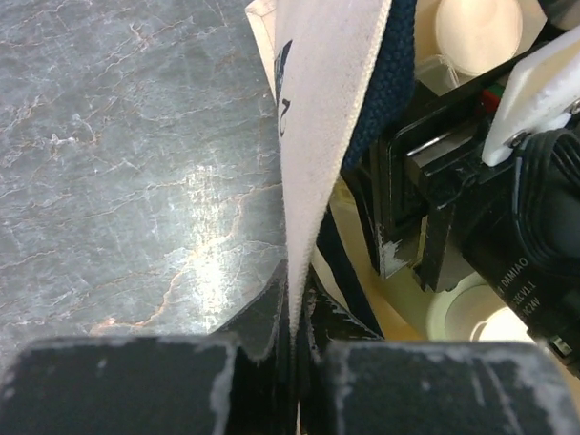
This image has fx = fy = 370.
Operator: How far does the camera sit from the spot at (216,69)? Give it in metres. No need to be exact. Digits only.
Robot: 0.31
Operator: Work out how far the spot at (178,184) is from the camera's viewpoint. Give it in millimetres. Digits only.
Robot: 324
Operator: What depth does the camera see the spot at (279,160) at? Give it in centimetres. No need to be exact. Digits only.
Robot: 33
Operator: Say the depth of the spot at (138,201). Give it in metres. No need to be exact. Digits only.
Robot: 0.32
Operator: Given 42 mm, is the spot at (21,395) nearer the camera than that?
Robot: Yes.
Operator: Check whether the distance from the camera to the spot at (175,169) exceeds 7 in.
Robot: Yes.
